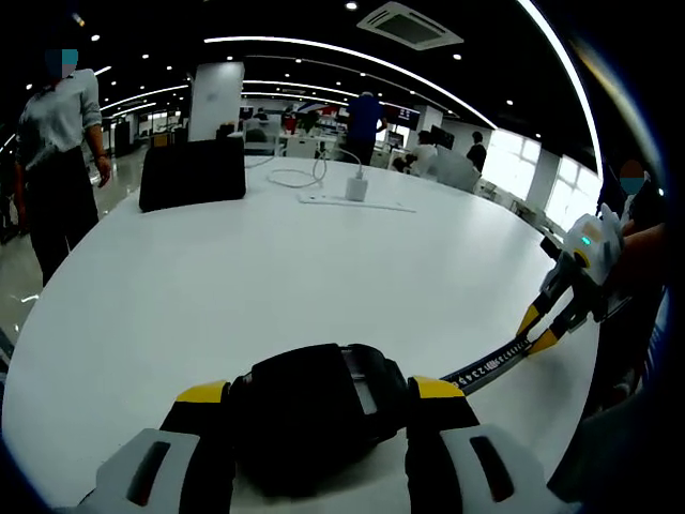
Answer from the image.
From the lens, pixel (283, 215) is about 0.38 meters away.
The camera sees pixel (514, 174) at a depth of 3.63 meters.
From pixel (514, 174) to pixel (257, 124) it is 5.37 meters.
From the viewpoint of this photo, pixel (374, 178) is 0.79 meters away.
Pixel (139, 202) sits 0.32 meters from the camera.
